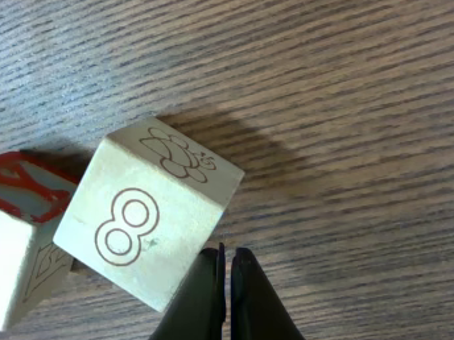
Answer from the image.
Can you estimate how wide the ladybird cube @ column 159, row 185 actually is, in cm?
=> About 3.0 cm.
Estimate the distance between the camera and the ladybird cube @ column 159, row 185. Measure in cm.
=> About 9.0 cm.
